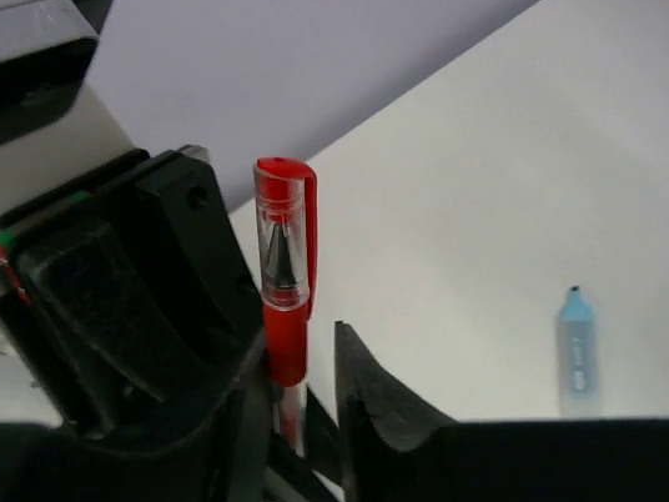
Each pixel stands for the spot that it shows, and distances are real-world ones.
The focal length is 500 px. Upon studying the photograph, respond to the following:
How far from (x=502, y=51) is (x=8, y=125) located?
52.9 cm

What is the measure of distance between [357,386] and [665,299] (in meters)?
0.346

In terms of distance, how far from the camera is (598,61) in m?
0.478

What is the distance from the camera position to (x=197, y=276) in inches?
5.92

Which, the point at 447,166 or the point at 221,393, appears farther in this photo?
the point at 447,166

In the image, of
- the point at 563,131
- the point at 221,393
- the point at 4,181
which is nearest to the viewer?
the point at 221,393

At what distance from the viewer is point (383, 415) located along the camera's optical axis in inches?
3.11

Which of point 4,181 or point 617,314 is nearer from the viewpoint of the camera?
point 4,181

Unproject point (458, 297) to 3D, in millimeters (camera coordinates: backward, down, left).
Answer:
(-426, 40, -107)

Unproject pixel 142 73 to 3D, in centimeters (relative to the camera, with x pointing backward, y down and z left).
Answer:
(-51.8, -18.7, 20.1)

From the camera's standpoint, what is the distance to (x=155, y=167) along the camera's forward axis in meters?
0.152

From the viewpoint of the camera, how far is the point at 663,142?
0.409m

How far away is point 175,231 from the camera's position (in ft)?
0.476

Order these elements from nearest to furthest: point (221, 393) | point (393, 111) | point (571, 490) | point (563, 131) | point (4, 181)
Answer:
point (571, 490) < point (221, 393) < point (4, 181) < point (563, 131) < point (393, 111)

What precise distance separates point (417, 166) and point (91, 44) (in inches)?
17.03

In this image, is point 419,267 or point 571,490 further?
point 419,267

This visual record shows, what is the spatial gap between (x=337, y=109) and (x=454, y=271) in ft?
0.939

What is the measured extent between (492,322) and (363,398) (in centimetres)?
33.9

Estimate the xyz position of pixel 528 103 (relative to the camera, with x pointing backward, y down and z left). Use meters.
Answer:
(-0.492, -0.145, -0.190)

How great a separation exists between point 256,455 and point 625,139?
0.436m

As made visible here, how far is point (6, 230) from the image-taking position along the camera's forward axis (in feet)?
0.409

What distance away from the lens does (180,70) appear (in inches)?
20.82

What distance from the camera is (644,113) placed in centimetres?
42.9
